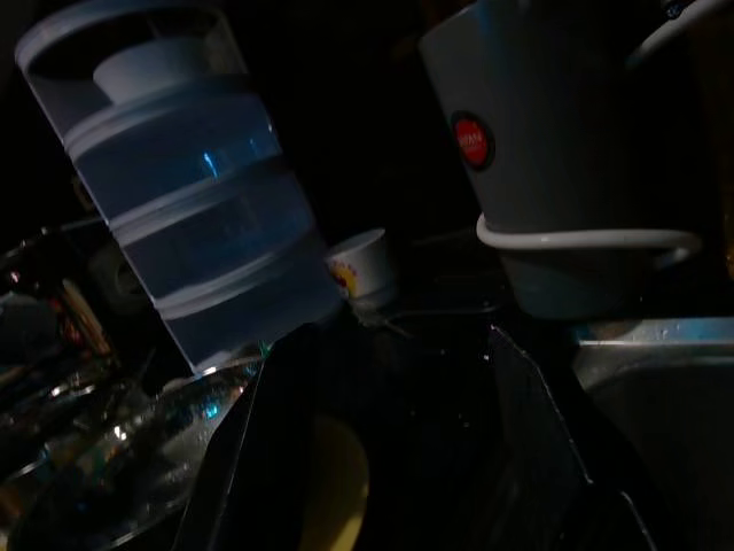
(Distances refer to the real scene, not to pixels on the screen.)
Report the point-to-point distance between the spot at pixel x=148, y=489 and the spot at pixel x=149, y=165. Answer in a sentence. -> I'd say 35.2 cm.
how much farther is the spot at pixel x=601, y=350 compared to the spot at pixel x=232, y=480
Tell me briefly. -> About 27.4 cm.
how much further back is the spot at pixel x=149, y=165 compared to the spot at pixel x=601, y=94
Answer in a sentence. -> My estimate is 20.8 cm.
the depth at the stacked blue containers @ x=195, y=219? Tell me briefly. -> Approximately 53.3 cm.
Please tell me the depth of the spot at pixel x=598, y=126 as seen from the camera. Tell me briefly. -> About 30.7 cm.
